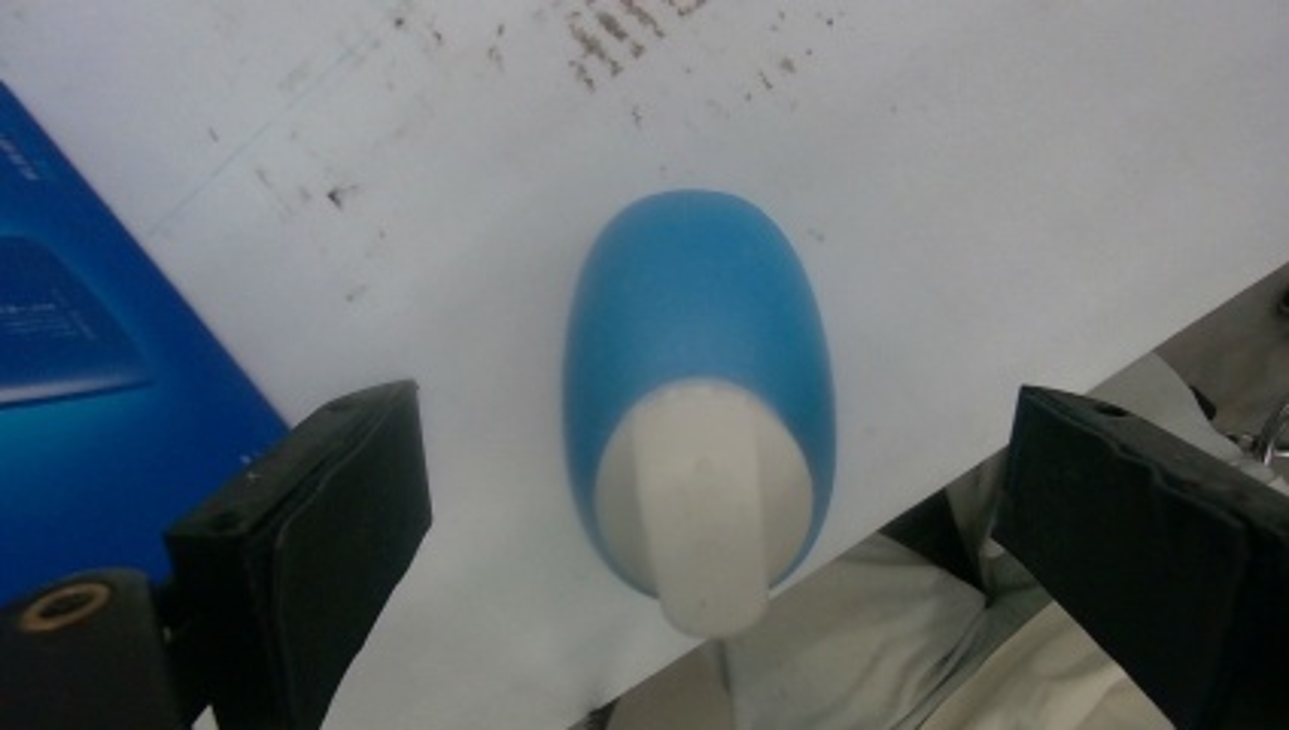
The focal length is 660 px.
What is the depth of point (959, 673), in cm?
42.8
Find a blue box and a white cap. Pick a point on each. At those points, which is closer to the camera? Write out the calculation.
Blue box: pixel (135, 418), depth ≈ 23.2 cm
White cap: pixel (703, 494), depth ≈ 8.9 cm
Comparison: 8.9 < 23.2
Answer: white cap
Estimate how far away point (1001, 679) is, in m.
0.40
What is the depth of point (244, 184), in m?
0.28
